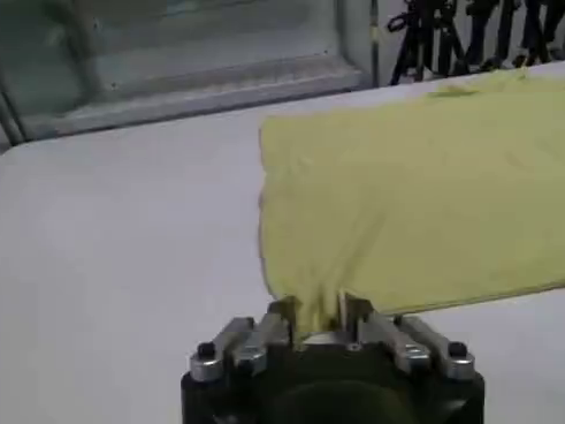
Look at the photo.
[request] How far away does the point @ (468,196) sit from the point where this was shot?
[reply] Approximately 32.0 cm.
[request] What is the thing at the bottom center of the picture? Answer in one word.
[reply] Gripper
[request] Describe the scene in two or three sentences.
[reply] A robot gripper is holding or touching the edge of a yellow cloth spread out on a white table. Behind the table on the left is a pale greenish-grey panel or frame. Some black equipment that looks like tripods stands at the top right.
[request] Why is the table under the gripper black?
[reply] The table is actually white, not black.
